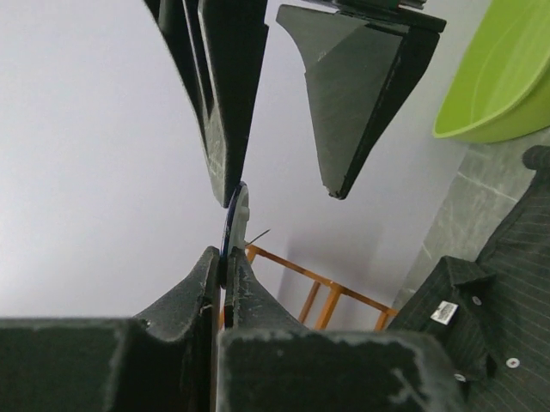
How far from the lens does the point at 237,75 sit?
12.4 cm

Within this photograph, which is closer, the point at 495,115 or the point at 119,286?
the point at 495,115

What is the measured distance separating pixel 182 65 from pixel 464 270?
47.0cm

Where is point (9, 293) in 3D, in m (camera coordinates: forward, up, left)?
(0.702, -0.177, 0.540)

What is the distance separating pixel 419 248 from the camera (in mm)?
741

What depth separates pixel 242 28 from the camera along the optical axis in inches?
4.56

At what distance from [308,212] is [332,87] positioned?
570mm

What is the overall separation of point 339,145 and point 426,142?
0.627 metres

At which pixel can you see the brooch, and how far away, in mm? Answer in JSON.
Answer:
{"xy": [234, 219], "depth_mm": 140}

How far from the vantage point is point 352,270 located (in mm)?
744

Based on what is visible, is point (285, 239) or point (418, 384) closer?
point (418, 384)

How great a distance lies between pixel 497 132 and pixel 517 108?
7.7 cm

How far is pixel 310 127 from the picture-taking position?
0.731 metres

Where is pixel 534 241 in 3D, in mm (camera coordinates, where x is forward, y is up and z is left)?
(437, -40, -289)

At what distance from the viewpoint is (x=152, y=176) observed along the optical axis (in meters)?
0.704

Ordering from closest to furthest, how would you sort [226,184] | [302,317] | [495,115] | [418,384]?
[418,384]
[226,184]
[495,115]
[302,317]

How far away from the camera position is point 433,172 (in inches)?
29.17

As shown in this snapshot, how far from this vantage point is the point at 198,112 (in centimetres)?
15.6
